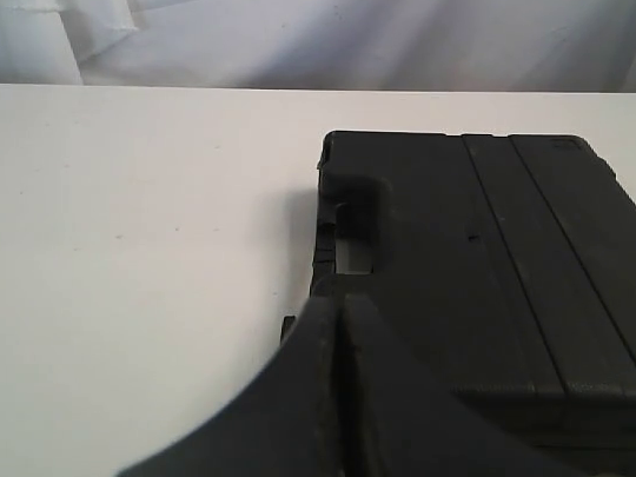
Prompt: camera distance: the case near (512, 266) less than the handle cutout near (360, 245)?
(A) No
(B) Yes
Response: B

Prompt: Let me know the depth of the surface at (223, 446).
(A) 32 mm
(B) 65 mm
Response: B

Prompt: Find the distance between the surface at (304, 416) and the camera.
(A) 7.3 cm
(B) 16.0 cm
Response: A

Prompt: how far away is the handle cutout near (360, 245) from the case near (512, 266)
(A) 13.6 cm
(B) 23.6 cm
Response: A

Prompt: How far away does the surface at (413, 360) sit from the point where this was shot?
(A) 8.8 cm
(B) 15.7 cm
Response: A

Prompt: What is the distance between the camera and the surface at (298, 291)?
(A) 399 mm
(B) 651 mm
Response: A

